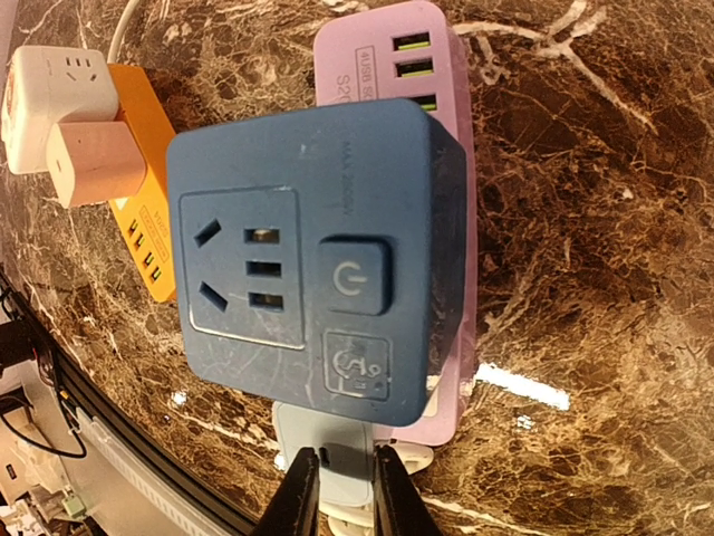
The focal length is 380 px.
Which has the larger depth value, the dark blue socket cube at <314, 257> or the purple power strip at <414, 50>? The purple power strip
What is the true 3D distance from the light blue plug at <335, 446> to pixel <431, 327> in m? 0.045 m
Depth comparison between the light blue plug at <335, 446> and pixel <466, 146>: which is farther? Pixel <466, 146>
